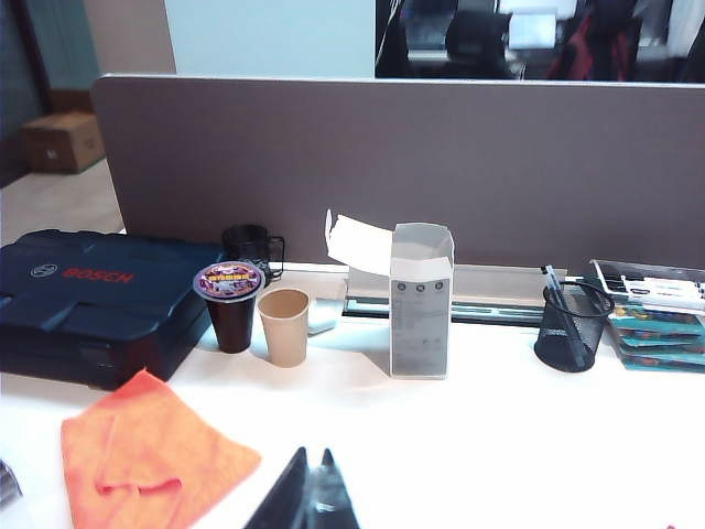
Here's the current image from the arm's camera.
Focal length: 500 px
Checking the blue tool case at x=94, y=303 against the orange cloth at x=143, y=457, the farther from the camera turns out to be the blue tool case.
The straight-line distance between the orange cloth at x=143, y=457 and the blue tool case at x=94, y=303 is 24.1 cm.
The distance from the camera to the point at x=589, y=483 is 54.1 cm.
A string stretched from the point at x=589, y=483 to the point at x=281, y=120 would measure 64.7 cm.
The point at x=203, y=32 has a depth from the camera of 244.2 cm.
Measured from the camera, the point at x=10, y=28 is 322.1 cm away.
